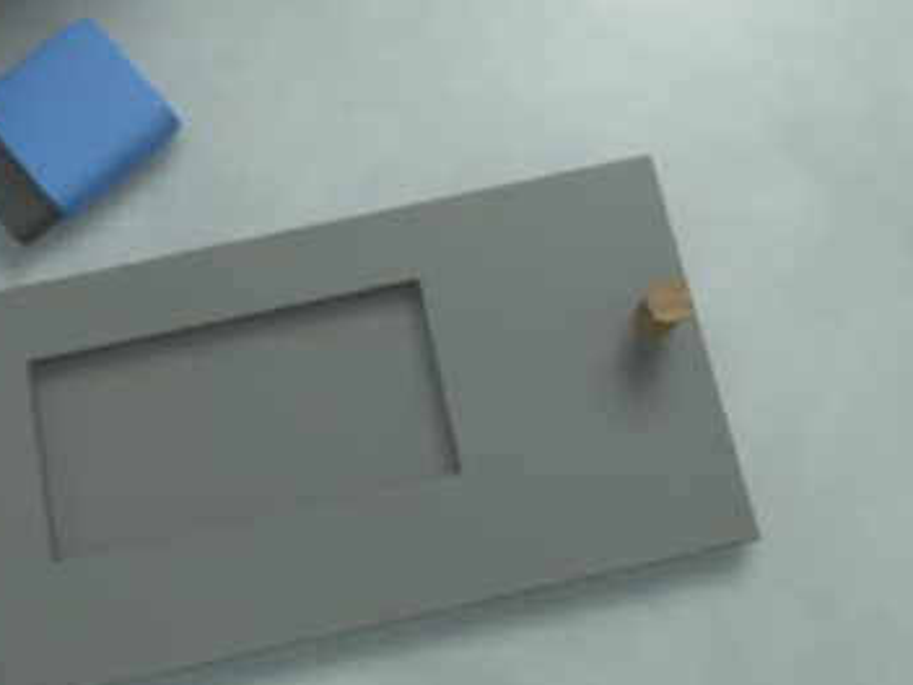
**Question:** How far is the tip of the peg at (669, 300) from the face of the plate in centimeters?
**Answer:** 1.9 cm

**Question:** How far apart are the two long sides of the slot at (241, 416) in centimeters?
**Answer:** 4.4 cm

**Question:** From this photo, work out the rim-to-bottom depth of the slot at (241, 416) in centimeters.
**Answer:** 0.6 cm

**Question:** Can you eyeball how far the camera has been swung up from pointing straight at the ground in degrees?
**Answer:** 11°

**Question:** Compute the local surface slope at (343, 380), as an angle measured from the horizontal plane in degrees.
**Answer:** 0°

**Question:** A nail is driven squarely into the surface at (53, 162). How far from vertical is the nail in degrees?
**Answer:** 0°

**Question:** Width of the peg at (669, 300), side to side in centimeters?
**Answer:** 0.9 cm

